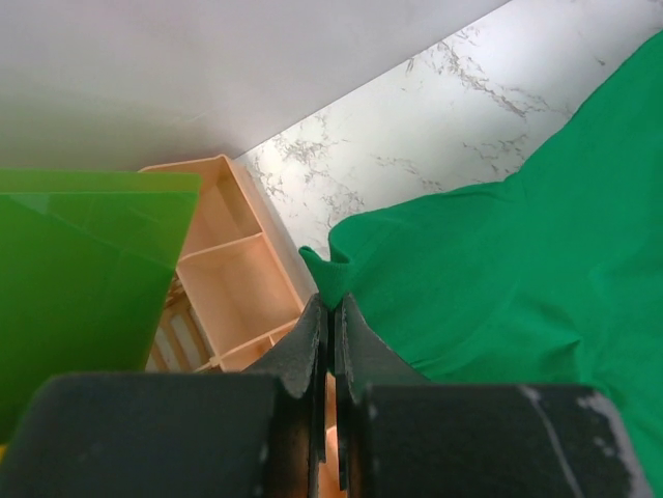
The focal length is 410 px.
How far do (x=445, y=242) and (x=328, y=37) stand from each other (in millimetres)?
173

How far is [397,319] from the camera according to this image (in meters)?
0.283

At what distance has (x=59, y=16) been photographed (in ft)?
0.641

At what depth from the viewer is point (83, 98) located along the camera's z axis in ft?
0.808

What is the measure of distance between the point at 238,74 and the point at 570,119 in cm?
25.0

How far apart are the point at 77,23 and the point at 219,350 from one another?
0.695 ft

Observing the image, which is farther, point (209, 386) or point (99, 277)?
point (99, 277)

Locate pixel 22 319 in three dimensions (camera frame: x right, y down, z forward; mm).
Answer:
(-176, 38, 225)

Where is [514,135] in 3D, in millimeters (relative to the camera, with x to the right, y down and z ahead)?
(152, -99, 347)

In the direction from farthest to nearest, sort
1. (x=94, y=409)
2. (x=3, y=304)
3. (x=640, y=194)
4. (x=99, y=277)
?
1. (x=640, y=194)
2. (x=99, y=277)
3. (x=3, y=304)
4. (x=94, y=409)

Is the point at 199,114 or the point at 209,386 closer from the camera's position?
the point at 209,386

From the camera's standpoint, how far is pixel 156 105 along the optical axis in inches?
11.05

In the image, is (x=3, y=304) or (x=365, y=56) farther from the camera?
(x=365, y=56)

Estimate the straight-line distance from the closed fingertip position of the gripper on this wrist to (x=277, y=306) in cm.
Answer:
19.6

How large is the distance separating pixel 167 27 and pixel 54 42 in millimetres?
57

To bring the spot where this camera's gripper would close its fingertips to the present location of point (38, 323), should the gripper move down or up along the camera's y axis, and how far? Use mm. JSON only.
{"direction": "down", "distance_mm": 24}

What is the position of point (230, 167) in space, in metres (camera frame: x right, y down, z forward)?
(-0.094, -0.073, 0.357)

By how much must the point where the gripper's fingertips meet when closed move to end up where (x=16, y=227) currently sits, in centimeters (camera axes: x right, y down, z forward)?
(-15.5, -3.0, 4.7)

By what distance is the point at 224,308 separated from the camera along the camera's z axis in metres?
0.313

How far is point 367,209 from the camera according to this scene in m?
0.368

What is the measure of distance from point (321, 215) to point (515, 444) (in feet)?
1.149

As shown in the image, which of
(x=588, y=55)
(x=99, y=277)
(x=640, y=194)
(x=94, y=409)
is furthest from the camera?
(x=588, y=55)

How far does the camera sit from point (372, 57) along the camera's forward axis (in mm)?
346

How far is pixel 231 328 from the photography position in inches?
12.17

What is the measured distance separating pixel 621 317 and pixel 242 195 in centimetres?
31.1

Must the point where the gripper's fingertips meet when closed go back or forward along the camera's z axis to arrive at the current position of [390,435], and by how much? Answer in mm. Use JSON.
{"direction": "back", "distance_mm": 118}

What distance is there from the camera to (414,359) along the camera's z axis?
287 millimetres
